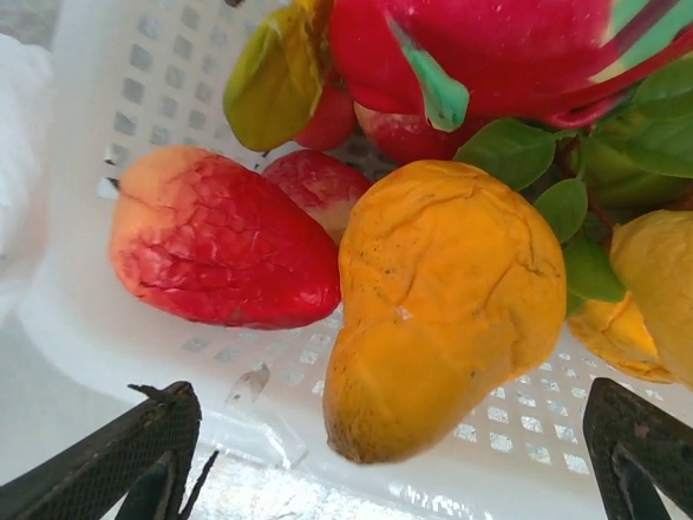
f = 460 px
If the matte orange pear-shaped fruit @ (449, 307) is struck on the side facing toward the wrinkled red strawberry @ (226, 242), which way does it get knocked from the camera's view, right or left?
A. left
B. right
B.

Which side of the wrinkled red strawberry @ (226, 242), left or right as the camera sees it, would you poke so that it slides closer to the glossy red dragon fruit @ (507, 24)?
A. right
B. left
B.

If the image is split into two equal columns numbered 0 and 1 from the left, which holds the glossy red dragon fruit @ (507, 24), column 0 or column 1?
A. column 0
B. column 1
B.

